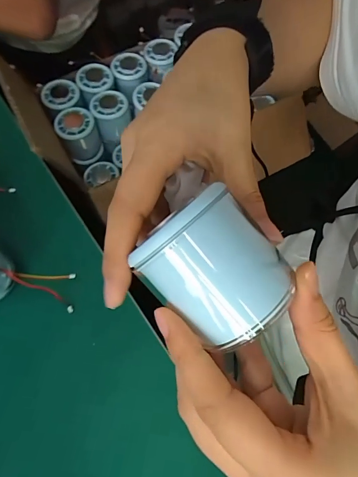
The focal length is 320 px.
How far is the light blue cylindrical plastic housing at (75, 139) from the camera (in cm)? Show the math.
Opposite edges: (66, 109), (95, 161)
True size ≈ 9.4 cm
Size in the image = √((95 − 66)² + (161 − 109)²) = 60 px
Distance = focal length × true size ÷ size in the image = 320 × 9.4 ÷ 60 = 50.1 cm
